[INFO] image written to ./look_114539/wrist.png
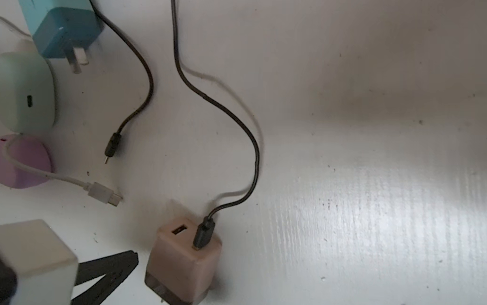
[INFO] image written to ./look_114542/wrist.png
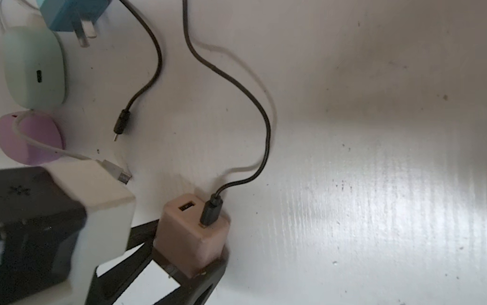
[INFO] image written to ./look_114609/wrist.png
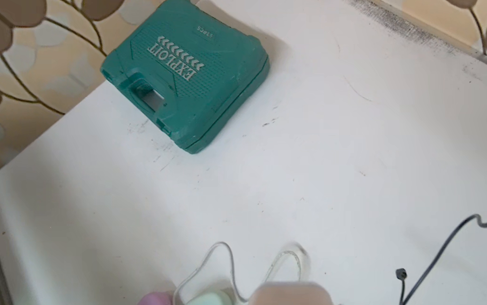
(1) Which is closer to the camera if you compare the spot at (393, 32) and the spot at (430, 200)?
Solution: The spot at (430, 200), by the look of it.
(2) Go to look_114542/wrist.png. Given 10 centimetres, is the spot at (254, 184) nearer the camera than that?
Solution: no
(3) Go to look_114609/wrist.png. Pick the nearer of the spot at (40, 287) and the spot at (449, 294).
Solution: The spot at (449, 294) is the nearer one.
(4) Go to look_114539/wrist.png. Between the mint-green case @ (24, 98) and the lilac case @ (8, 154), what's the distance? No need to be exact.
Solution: It comes to 5 centimetres.
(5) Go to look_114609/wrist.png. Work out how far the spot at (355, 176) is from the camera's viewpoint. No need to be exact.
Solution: Maybe 41 centimetres.
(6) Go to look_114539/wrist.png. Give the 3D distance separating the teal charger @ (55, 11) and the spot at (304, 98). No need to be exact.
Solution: Just about 17 centimetres.
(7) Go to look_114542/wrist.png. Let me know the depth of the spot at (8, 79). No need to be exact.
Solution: Approximately 28 centimetres.
